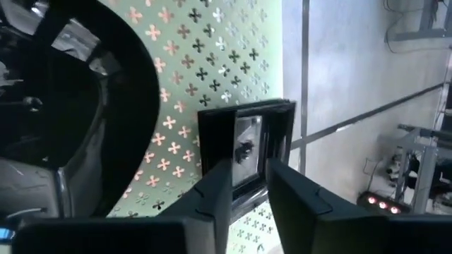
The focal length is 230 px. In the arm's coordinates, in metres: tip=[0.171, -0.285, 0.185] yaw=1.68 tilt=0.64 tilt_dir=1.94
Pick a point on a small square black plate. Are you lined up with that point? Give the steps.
Small square black plate: pixel (246, 144)
Going straight down, the gripper lands at: (219, 151)
Gap right in the picture ≈ 0.017 m
Gap up in the picture ≈ 0.003 m
Picture right, in the arm's axes = (cos(yaw), sin(yaw)) = (cos(1.68), sin(1.68)) = (-0.109, 0.994)
Picture up, in the arm's axes = (-sin(yaw), cos(yaw)) = (-0.994, -0.109)
Move = gap right · picture right + gap up · picture up = 0.017 · (-0.109, 0.994) + 0.003 · (-0.994, -0.109) = (-0.005, 0.017) m
Target = tip + move = (0.171, -0.285) + (-0.005, 0.017) = (0.166, -0.268) m
Length of the move = √((-0.005)² + 0.017²) = 0.018 m
Lined up (within 0.02 m)? 0.018 < 0.02, so yes
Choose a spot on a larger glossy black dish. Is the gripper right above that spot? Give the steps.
Larger glossy black dish: pixel (70, 106)
Going straight down, the gripper lands at: (219, 151)
Gap right in the picture ≈ -0.067 m
Gap up in the picture ≈ 0.029 m
Picture right, in the arm's axes = (cos(yaw), sin(yaw)) = (cos(1.68), sin(1.68)) = (-0.109, 0.994)
Picture up, in the arm's axes = (-sin(yaw), cos(yaw)) = (-0.994, -0.109)
Move = gap right · picture right + gap up · picture up = -0.067 · (-0.109, 0.994) + 0.029 · (-0.994, -0.109) = (-0.022, -0.070) m
Target = tip + move = (0.171, -0.285) + (-0.022, -0.070) = (0.149, -0.355) m
Length of the move = √((-0.022)² + (-0.070)²) = 0.073 m
Lined up (within 0.02 m)? 0.073 ≥ 0.02, so no
